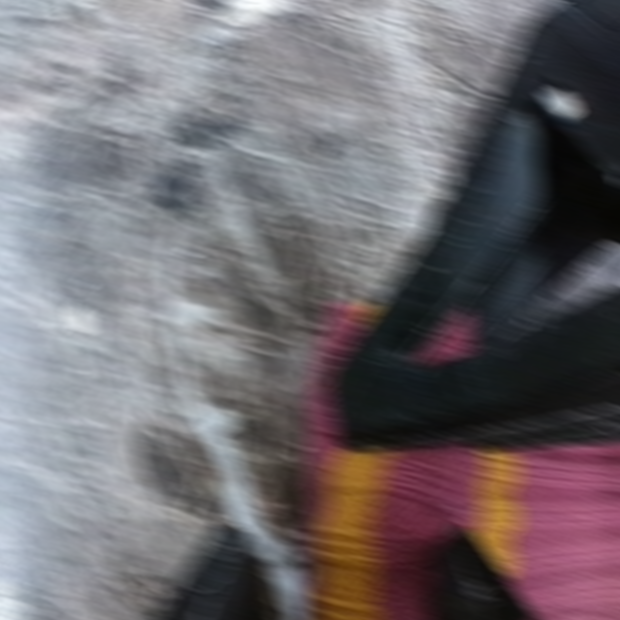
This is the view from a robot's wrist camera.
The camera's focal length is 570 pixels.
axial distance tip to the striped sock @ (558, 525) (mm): 13
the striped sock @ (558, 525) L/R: right
